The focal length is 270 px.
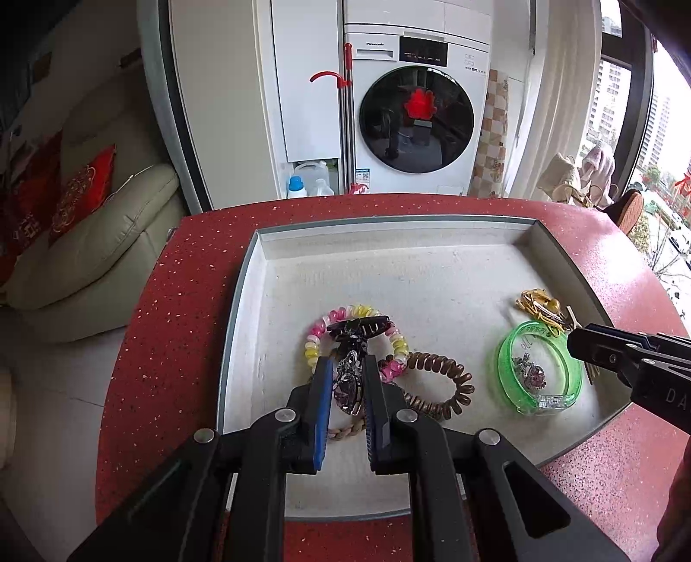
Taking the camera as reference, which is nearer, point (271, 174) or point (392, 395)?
point (392, 395)

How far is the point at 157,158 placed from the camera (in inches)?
30.05

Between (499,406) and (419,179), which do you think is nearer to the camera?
(499,406)

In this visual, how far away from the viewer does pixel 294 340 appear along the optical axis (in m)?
0.19

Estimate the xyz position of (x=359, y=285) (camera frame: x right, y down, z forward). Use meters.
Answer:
(0.008, -0.009, 0.218)

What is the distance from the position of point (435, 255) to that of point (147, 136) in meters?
1.22

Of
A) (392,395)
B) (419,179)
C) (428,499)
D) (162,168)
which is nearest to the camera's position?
(428,499)

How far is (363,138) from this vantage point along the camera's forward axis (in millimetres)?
954

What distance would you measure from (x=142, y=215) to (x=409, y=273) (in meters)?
0.70

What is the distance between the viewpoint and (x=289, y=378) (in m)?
0.17

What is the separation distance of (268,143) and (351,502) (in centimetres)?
85.8

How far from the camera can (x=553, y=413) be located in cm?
13.4

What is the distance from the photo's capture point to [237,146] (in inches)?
27.00

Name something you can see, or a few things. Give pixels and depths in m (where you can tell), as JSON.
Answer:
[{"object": "green bangle", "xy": [505, 368]}, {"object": "tray", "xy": [242, 303], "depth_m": 0.176}, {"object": "pink-and-yellow coil band", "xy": [318, 327]}, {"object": "red desk", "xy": [173, 303], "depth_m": 0.217}, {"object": "brown coil band", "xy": [441, 381]}, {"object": "purple gem brooch", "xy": [348, 389], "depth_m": 0.124}]

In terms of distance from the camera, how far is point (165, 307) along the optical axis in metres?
0.21

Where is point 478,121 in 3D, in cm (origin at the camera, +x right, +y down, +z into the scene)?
(57.5, -77.0, 89.3)

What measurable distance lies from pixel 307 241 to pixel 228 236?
115 mm

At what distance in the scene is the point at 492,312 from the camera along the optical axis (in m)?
0.19
